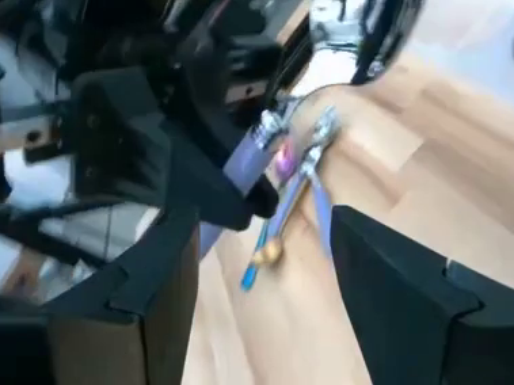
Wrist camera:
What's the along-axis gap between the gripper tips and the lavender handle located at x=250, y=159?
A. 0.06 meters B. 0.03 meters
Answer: A.
